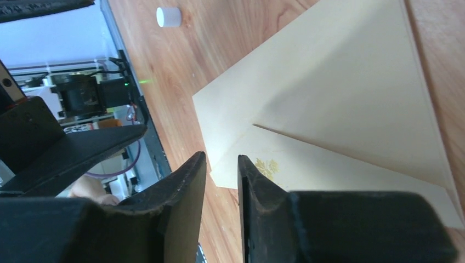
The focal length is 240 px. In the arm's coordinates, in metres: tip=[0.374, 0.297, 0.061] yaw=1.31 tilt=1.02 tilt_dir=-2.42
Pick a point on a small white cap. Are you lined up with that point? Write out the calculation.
Small white cap: at (168, 13)
Spot straight below the gripper: (273, 140)
Gap right in the picture ≈ -0.152 m
Gap up in the picture ≈ 0.095 m
Picture right, in the arm's axes = (cos(yaw), sin(yaw)) = (cos(1.31), sin(1.31)) = (0.258, 0.966)
Picture up, in the arm's axes = (-sin(yaw), cos(yaw)) = (-0.966, 0.258)
Move = gap right × picture right + gap up × picture up = -0.152 × (0.258, 0.966) + 0.095 × (-0.966, 0.258) = (-0.131, -0.122) m
New position = tip + move = (0.374, 0.297) + (-0.131, -0.122) = (0.243, 0.175) m
Length of the move = √((-0.131)² + (-0.122)²) = 0.179 m
Lined up (within 0.02 m)? 0.179 ≥ 0.02, so no
